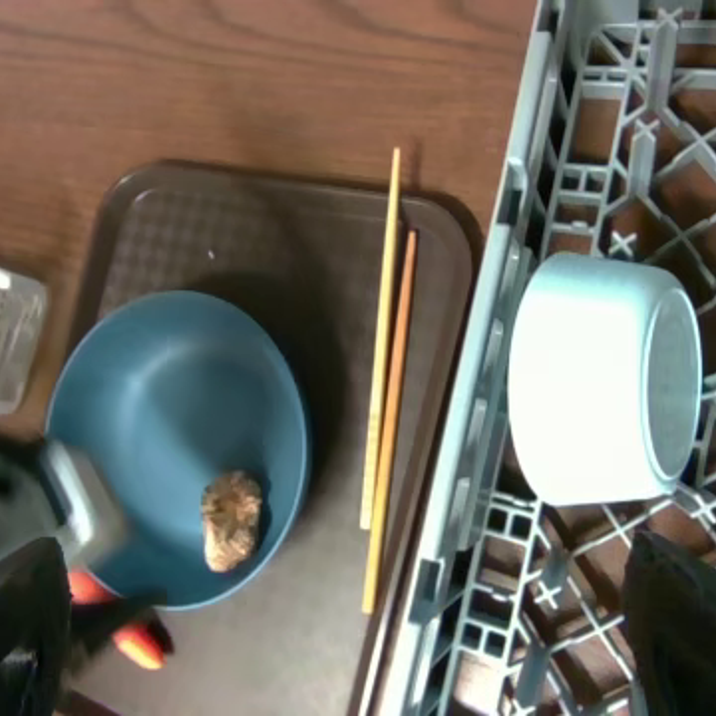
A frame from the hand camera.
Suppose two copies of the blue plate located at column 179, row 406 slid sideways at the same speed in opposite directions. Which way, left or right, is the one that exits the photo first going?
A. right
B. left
B. left
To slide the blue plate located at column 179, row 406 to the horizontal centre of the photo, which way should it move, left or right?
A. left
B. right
B. right
